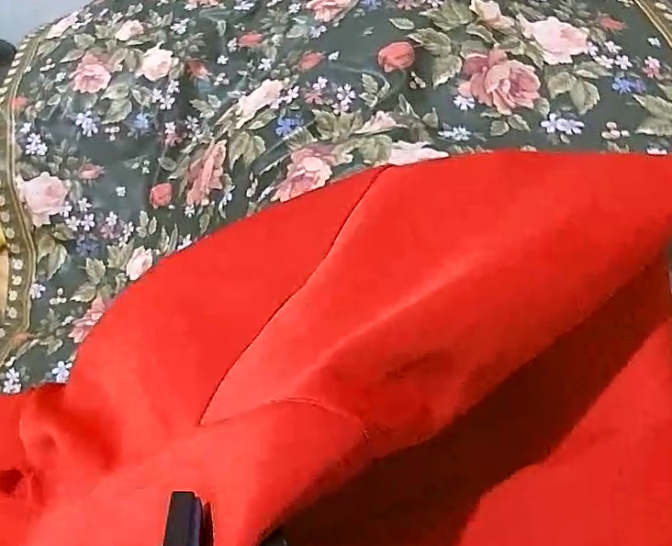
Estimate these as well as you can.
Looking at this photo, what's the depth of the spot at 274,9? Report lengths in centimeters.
52.0 cm
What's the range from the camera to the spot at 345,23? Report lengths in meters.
0.426 m
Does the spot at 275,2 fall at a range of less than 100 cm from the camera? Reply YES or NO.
YES
